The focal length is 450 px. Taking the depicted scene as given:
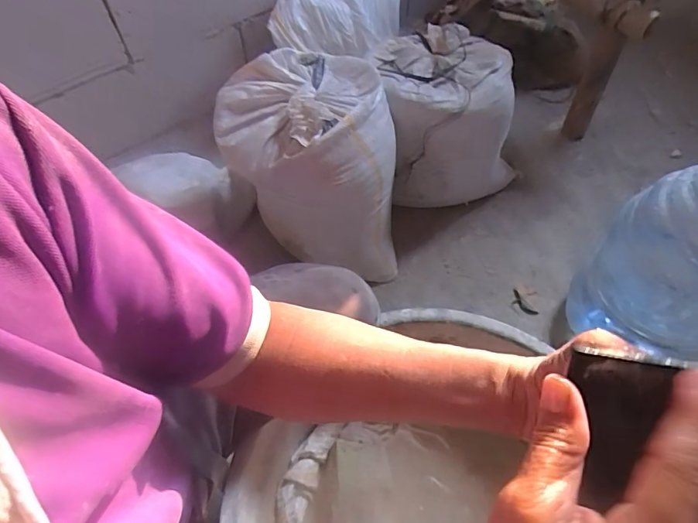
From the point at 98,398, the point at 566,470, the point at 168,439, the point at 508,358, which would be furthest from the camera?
the point at 168,439

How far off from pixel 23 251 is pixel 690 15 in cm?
144.1

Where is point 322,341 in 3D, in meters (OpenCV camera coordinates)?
(-0.021, 0.064, 0.361)

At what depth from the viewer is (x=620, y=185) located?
41.43 inches

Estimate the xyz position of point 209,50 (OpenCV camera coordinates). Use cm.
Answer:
(-33.5, -50.5, 108.2)

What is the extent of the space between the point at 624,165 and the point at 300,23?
0.830 metres

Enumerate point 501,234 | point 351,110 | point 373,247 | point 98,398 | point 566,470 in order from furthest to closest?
point 501,234, point 373,247, point 351,110, point 98,398, point 566,470

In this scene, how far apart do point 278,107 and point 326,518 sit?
2.087ft

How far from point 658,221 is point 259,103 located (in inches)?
24.87

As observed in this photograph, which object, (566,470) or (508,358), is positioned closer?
(566,470)

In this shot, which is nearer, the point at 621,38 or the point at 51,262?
the point at 51,262

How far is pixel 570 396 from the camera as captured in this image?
20.7 cm

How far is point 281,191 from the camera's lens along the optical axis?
75.6 cm

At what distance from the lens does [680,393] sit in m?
0.187

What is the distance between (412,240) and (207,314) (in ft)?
2.385

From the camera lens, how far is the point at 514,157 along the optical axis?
1.157 metres

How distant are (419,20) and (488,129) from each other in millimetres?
775

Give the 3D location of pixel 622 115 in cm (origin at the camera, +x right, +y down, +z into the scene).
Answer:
(70.8, -37.8, 116.9)

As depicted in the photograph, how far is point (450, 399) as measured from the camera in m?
0.332

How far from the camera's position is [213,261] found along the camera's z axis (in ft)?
1.160

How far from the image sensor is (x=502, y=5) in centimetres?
109.2

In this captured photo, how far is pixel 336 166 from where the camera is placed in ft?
2.390

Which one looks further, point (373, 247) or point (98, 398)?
point (373, 247)
